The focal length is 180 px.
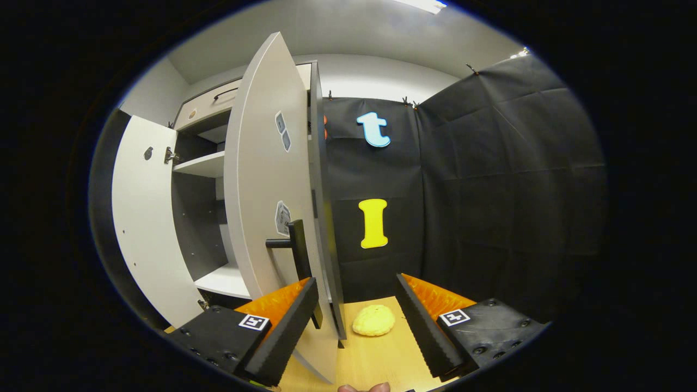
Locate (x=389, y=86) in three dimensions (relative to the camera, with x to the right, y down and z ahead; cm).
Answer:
(32.4, -105.2, 111.0)

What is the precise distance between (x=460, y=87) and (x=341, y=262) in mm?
1326

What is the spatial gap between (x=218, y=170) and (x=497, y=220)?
1.145 metres

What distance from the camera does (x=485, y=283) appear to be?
21.94 inches

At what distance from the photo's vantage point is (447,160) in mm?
844

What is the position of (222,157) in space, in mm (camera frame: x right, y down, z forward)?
(-348, -133, 375)

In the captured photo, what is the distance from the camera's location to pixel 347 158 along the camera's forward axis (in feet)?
3.220

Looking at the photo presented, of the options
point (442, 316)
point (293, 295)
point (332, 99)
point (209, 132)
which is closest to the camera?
point (442, 316)

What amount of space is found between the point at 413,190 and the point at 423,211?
174 millimetres

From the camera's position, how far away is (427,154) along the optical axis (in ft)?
3.293

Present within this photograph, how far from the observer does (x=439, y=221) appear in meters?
0.938

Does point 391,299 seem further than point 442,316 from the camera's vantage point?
Yes

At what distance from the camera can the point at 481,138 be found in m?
0.591

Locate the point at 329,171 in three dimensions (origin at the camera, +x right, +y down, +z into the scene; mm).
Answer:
(-113, -183, 958)

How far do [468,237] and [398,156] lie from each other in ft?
2.245

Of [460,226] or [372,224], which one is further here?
[372,224]

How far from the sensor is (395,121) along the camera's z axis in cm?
105.2

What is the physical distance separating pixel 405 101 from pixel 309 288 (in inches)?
56.06

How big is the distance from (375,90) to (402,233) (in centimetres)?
120.6

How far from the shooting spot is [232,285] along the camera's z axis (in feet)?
1.364

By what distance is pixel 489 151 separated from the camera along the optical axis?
0.559 meters

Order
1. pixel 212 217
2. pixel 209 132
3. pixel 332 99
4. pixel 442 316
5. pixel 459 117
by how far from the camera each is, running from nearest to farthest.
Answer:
1. pixel 442 316
2. pixel 209 132
3. pixel 212 217
4. pixel 459 117
5. pixel 332 99

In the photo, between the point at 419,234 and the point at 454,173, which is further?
the point at 419,234
